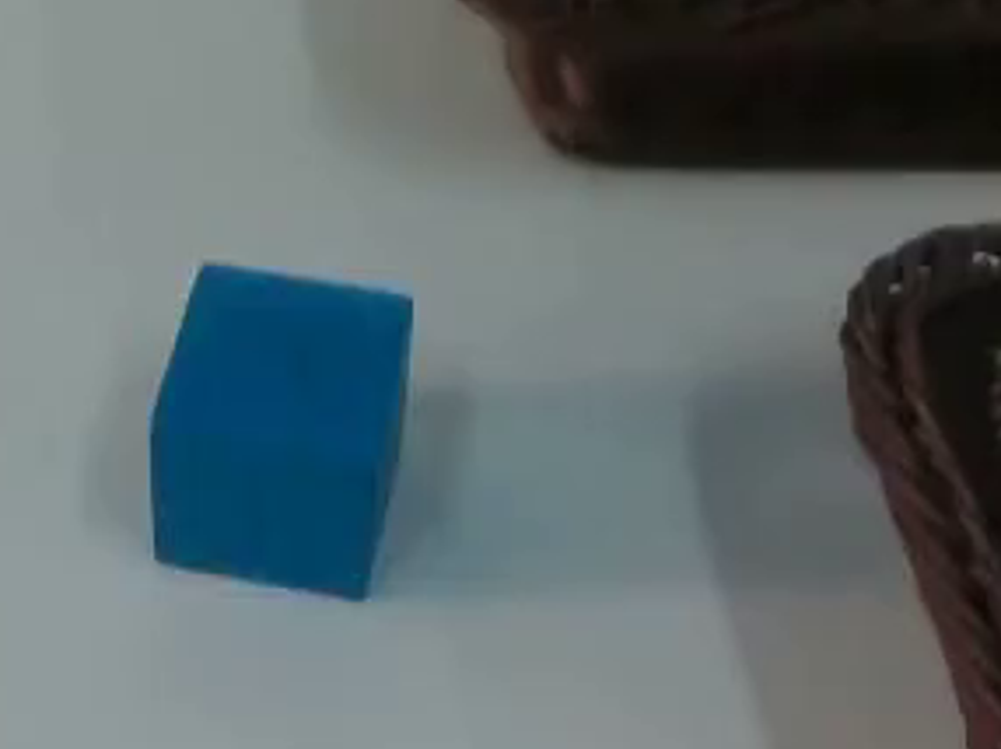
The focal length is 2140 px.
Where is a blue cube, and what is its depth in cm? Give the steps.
Position in the image: (281, 432)
Edge pixels: (252, 580), (301, 276)
Apparent size = √((301 - 252)² + (580 - 276)²) = 308 px
True size ≈ 6.8 cm
Depth = focal length × true size / apparent size = 2140 × 6.8 / 308 = 47.2 cm
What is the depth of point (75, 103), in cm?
58.2
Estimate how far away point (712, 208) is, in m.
0.56
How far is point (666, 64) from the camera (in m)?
0.50
